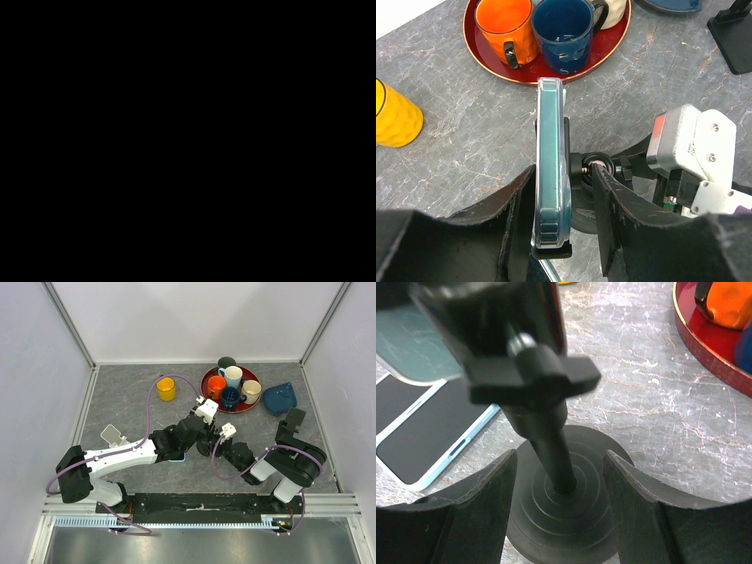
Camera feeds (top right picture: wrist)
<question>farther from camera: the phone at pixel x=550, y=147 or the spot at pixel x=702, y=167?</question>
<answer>The spot at pixel x=702, y=167, it's more distant.</answer>
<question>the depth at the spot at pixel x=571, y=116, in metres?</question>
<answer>Roughly 0.370 metres from the viewpoint.</answer>
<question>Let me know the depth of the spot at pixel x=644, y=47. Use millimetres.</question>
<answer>396 millimetres.</answer>
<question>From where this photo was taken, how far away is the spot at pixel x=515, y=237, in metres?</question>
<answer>0.086 metres or so.</answer>
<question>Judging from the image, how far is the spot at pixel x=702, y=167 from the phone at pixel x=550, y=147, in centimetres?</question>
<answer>approx 8.6 centimetres</answer>
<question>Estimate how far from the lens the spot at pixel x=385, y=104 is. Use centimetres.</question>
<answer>Roughly 31.1 centimetres from the viewpoint.</answer>
